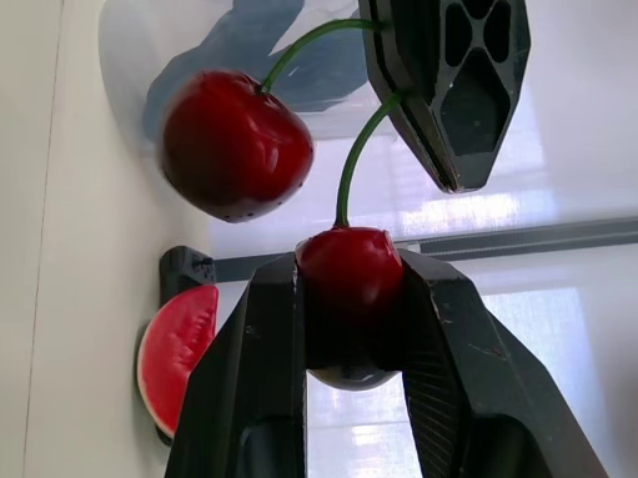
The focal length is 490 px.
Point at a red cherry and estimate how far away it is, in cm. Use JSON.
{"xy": [236, 157], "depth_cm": 9.4}
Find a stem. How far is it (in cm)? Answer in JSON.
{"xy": [392, 101], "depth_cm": 9.9}
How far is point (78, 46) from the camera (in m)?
0.376
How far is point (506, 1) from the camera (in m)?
0.090
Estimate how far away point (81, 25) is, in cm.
38.7
